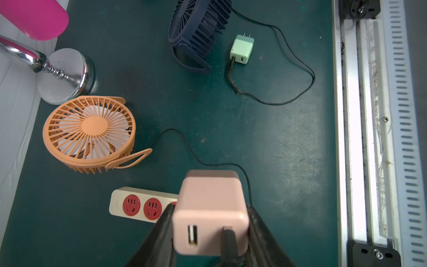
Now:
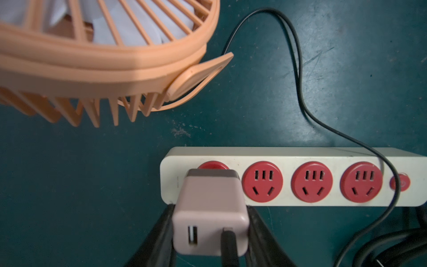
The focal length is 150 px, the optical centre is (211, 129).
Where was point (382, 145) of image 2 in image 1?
hidden
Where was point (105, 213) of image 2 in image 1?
[85, 221]
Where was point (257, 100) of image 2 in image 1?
[163, 170]
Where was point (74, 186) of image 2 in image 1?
[76, 203]
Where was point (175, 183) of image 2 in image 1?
[114, 205]
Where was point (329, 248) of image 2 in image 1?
out of view
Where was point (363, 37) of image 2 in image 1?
[212, 145]
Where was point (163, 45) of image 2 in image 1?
[101, 160]
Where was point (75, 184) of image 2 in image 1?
[77, 202]
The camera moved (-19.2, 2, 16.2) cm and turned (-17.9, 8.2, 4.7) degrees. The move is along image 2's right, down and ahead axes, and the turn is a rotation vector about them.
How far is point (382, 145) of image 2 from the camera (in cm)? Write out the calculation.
Same point in image 1: hidden, so can't triangulate
Depth ≈ 16.0 cm
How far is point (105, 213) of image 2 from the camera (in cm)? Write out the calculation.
Same point in image 1: (85, 221)
Lens distortion: small, but non-square pixels can throw off triangulation
Depth ≈ 16.8 cm
